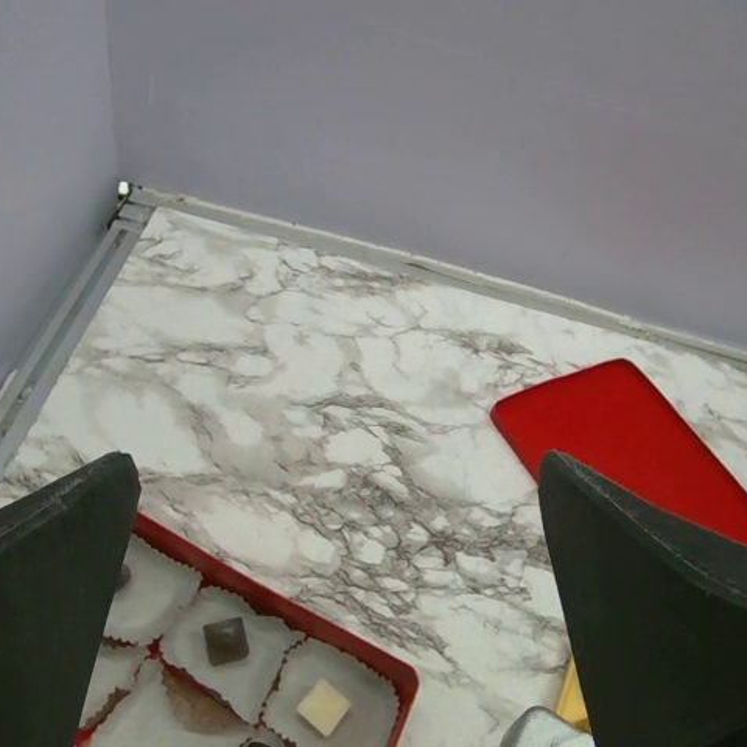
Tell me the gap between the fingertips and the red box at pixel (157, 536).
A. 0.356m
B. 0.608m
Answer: A
